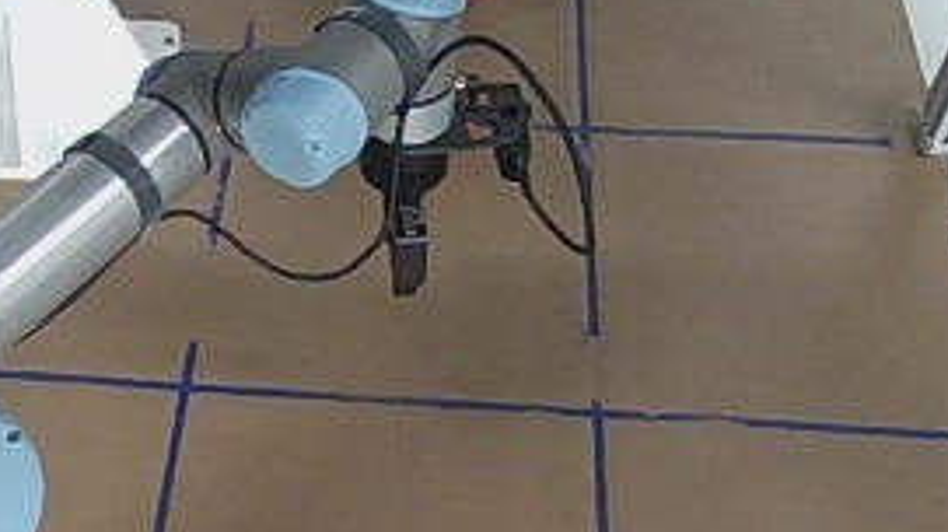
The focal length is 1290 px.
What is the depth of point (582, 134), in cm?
146.1
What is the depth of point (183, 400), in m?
1.245
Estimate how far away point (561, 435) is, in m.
1.223
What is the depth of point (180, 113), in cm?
92.2
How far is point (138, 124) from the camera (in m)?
0.910
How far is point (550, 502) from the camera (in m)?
1.182
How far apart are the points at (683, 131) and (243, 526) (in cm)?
70.7
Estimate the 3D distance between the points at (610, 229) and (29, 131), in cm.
63.2
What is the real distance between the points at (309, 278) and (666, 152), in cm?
44.1
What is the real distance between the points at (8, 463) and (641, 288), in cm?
82.2
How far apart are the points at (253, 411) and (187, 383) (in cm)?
7.6
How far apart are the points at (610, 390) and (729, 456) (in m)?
0.129
